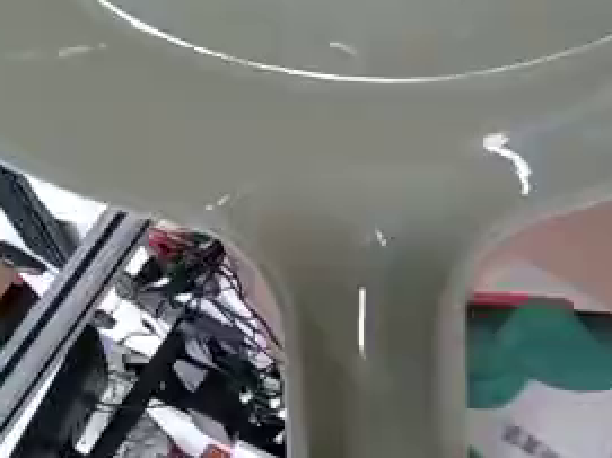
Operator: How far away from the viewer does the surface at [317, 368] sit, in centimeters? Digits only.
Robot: 13.5
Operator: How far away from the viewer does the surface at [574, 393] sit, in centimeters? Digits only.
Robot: 21.1
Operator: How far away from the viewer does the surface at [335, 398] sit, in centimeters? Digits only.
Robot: 13.3
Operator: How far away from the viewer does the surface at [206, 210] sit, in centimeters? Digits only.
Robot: 15.2
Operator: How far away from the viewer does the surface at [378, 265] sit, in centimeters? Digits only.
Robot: 13.7
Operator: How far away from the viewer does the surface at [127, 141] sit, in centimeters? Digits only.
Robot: 16.4
